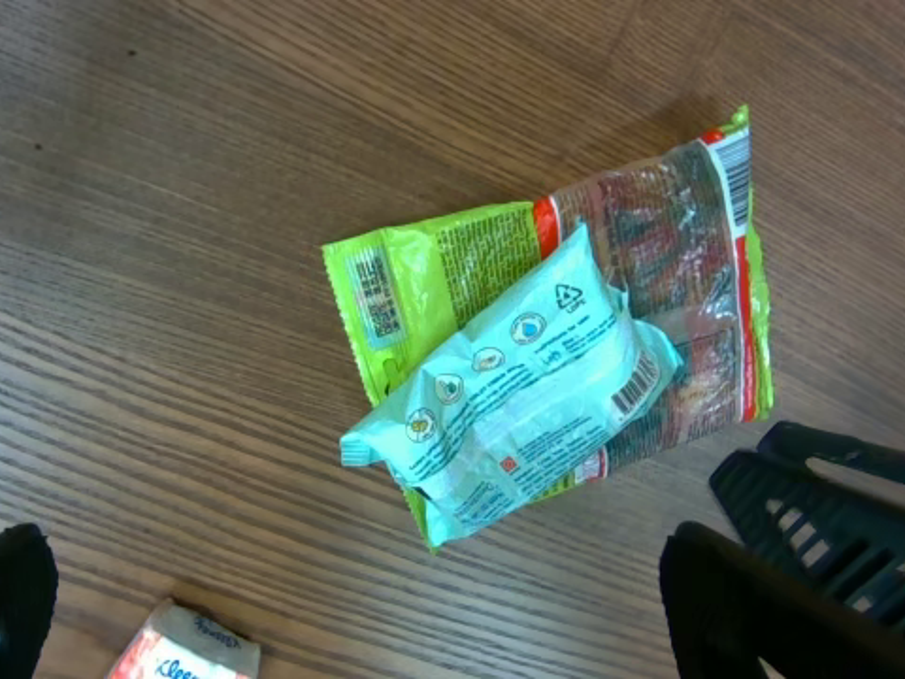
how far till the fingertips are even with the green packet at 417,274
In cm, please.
The green packet at 417,274 is 15.1 cm ahead.
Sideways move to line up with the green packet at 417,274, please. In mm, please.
My estimate is 21 mm to the right.
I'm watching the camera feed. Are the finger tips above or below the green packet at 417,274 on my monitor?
The finger tips appear below the green packet at 417,274 in the camera image.
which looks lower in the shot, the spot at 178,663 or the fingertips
The spot at 178,663 is lower in the shot.
